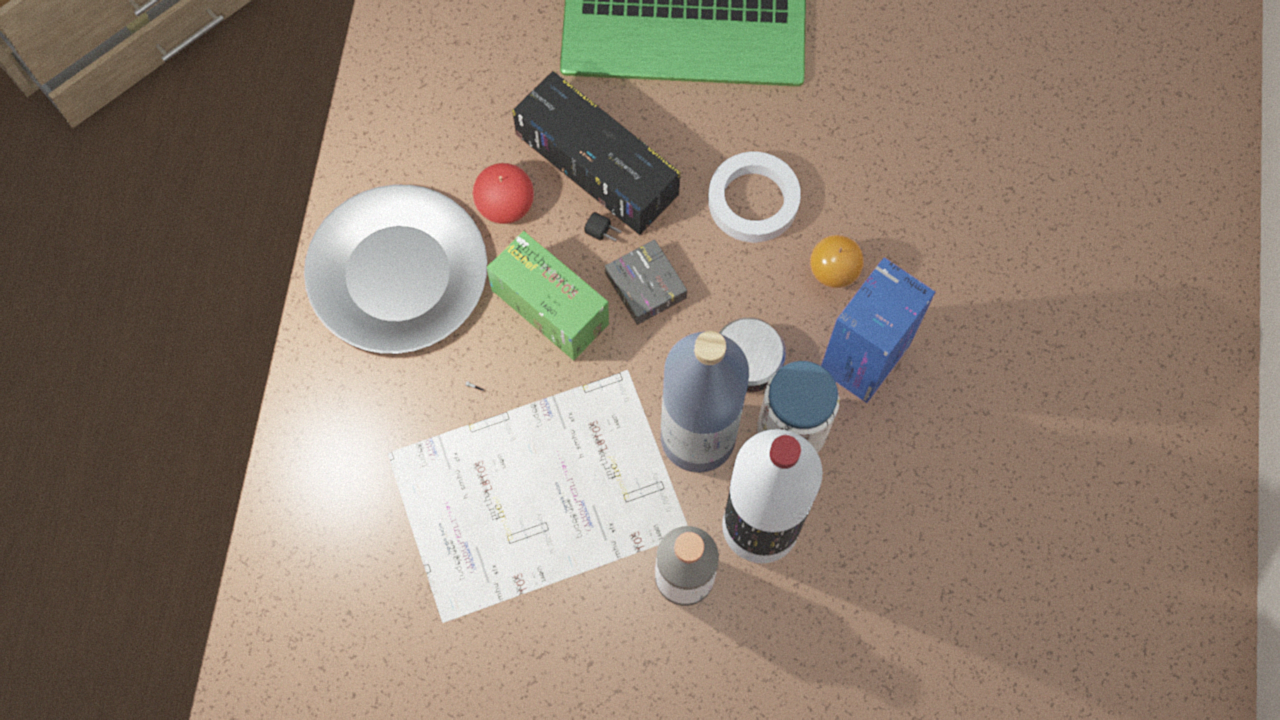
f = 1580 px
Q1. does the camera sit more than 83cm from the charger at column 599, row 227
Write 1 for yes and 0 for no.
A1. 1

Q2. From this vantage point, how far off is the bottle at column 686, row 565?
A2. about 165cm

Q3. Can you tell me whether pixel column 297, row 210 or the box at column 596, row 152 is closer to the camera?
A3. the box at column 596, row 152

Q4. I'm checking: pixel column 530, row 106 further than 81cm from the camera? Write 1 for yes and 0 for no.
A4. 1

Q5. Measure how far the box at column 596, row 152 and the charger at column 599, row 227 are from each other.
A5. about 9cm

Q6. In this picture, how far from the camera is pixel column 420, row 541?
A6. about 180cm

Q7. What depth does the camera see pixel column 658, row 340 at?
A7. about 188cm

Q8. If I drew a straight line from pixel column 762, row 85 to the bottle at column 686, row 565, how long would it be?
A8. about 67cm

